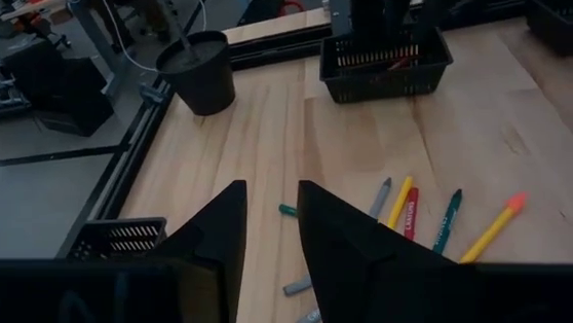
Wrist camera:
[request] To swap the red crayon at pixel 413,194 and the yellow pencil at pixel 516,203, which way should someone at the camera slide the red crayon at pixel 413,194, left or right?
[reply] right
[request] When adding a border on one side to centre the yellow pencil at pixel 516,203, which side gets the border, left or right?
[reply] right
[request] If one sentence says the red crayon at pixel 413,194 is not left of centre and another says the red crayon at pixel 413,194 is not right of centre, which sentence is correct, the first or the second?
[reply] the first
